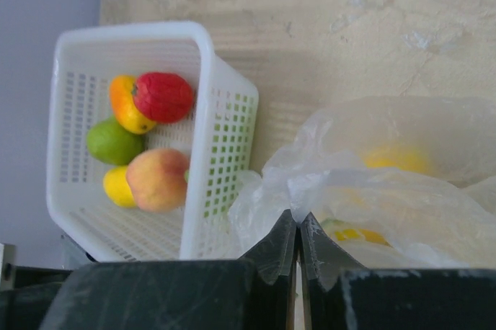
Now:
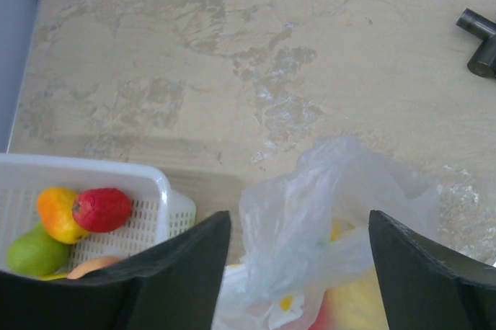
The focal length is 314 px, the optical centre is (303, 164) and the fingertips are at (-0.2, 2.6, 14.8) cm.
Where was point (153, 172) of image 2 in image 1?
[195, 30]
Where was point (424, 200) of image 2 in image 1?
out of view
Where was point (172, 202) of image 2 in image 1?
[219, 73]
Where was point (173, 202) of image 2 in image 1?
[221, 74]
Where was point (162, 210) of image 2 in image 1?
[203, 80]
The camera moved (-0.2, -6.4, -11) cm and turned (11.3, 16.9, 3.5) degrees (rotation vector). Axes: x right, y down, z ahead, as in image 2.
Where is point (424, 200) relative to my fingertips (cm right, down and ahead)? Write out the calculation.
In image 1: out of view, so can't triangulate
Depth ≈ 33.6 cm
Right of the camera ≈ 13.1 cm
Down from the camera ≈ 3.9 cm
From the fingertips = (right, down, depth) - fingertips = (13.1, 3.9, 33.6) - (-0.2, 2.6, 14.8) = (13.3, 1.3, 18.8) cm
Between the fingers? no
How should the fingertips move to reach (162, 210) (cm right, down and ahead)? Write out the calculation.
In image 1: (203, 80)
Lens distortion: small
With the camera's turn undone = (203, 80) rotated by (-11.3, -16.9, -3.5) degrees = (88, 146)
Disparity in x = 88 - 162 = -74 px
Pixels from centre = 88 - 303 = -215 px
Depth = (focal length * move right - pixels from centre * move ahead) / disparity = (314 * (-0.2) - (-215) * (-11)) / (-74) = (-62.8 - 2365) / (-74) = -2427.8 / (-74) = 32.8 cm
Right of the camera = (x - centre x) * depth / focal length = (162 - 303) * 32.8 / 314 = -14.7 cm
Down from the camera = (y - centre y) * depth / focal length = (210 - 164) * 32.8 / 314 = 4.8 cm
From the fingertips = (right, down, depth) - fingertips = (-14.7, 4.8, 32.8) - (-0.2, 2.6, 14.8) = (-14.5, 2.2, 18.0) cm
Between the fingers? no
